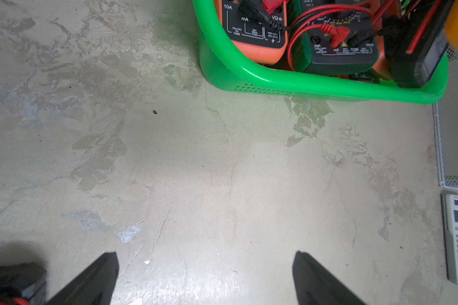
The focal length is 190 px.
- Quick check: is the basket at (300, 84) more than 10 inches away from the fingertips on the gripper, as the crow flies? Yes or no?
= No.
- Is the orange meter at (261, 44) farther right than the robot hand? Yes or no?
= Yes.
- Would the gripper's fingertips be short of the orange meter at (261, 44) after a 3.4 inches push forward? Yes or no?
= Yes.
